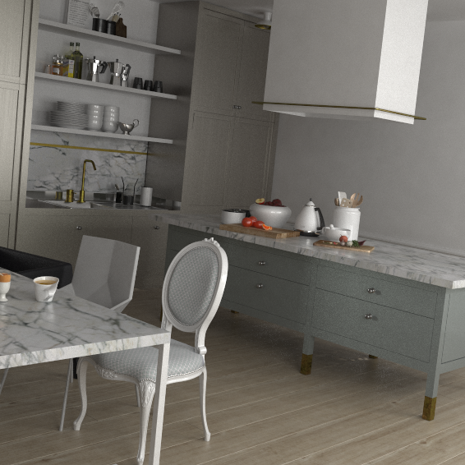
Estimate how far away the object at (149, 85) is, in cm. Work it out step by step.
Opposite edges: (133, 82), (162, 87)
True size ≈ 25.0 cm
Apparent size = sqrt((162 - 133)^2 + (87 - 82)^2) = 29 px
Focal length ≈ 730 px
Depth = focal length * true size / apparent size = 730 * 25.0 / 29 = 629.3 cm
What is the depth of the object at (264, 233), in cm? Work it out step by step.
Opposite edges: (219, 228), (299, 236)
True size ≈ 49.2 cm
Apparent size = sqrt((299 - 219)^2 + (236 - 228)^2) = 80 px
Depth = focal length * true size / apparent size = 730 * 49.2 / 80 = 448.9 cm
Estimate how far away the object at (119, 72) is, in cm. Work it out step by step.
Opposite edges: (117, 59), (117, 84)
True size ≈ 19.6 cm
Apparent size = 84 - 59 = 25 px
Depth = focal length * true size / apparent size = 730 * 19.6 / 25 = 572.3 cm
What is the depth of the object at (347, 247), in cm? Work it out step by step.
Opposite edges: (313, 242), (373, 250)
True size ≈ 34.9 cm
Apparent size = sqrt((373 - 313)^2 + (250 - 242)^2) = 61 px
Depth = focal length * true size / apparent size = 730 * 34.9 / 61 = 417.7 cm
